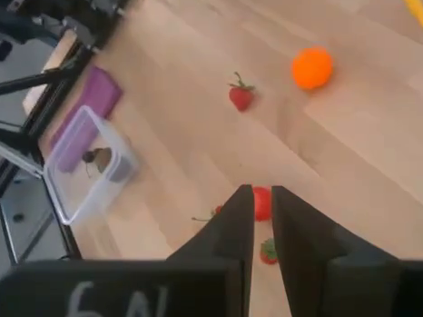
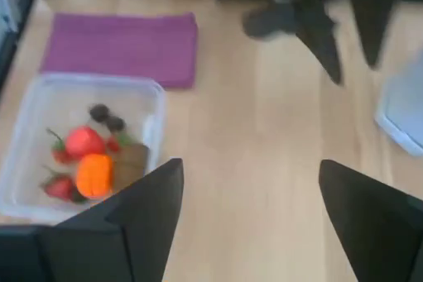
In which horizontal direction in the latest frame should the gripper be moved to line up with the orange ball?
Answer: Left.
